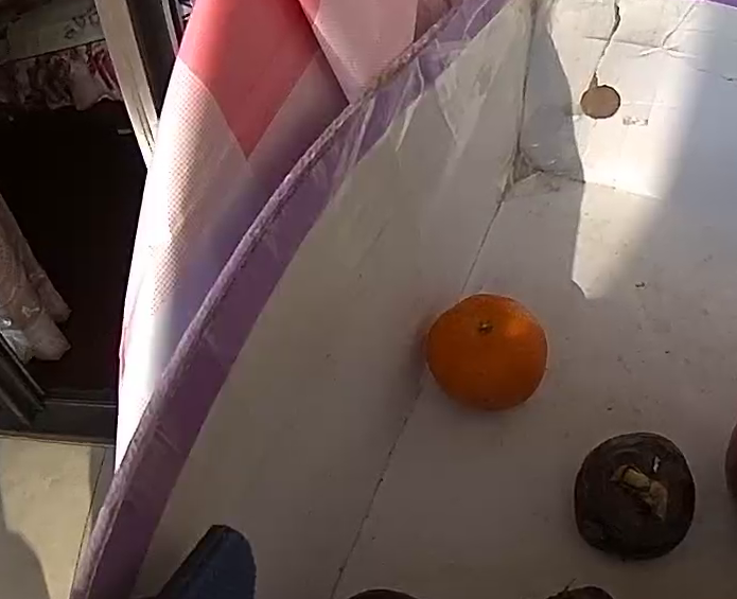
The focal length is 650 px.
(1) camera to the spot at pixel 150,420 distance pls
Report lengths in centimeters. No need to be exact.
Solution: Somewhere near 11 centimeters.
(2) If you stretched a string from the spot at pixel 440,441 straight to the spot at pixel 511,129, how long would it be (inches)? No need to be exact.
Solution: About 6 inches apart.
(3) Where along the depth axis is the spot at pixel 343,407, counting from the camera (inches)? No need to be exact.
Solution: 7 inches from the camera.
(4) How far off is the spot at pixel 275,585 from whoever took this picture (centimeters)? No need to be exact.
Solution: Its depth is about 16 centimeters.
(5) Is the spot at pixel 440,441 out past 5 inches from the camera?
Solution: Yes.
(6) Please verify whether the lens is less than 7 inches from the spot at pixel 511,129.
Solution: No.
